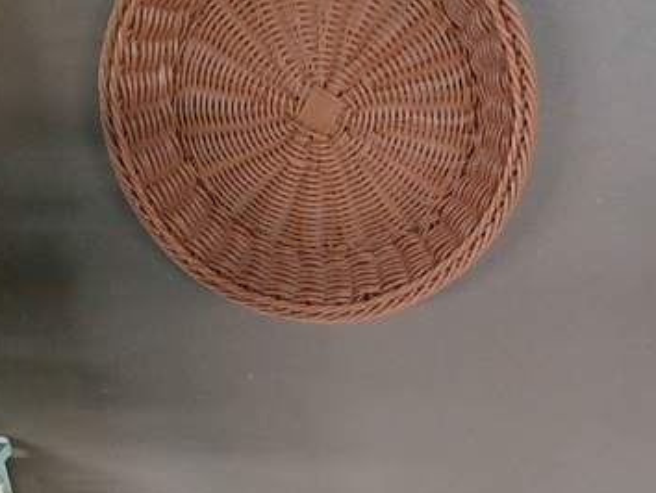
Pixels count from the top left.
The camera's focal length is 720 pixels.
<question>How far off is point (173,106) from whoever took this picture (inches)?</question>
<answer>21.4 inches</answer>
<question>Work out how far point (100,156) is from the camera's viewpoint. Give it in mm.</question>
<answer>575 millimetres</answer>
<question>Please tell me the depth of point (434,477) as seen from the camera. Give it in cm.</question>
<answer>63.3 centimetres</answer>
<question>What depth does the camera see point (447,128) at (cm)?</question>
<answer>51.9 centimetres</answer>
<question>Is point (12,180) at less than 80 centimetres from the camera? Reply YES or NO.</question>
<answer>YES</answer>
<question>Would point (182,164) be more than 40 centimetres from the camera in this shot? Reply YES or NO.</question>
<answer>YES</answer>
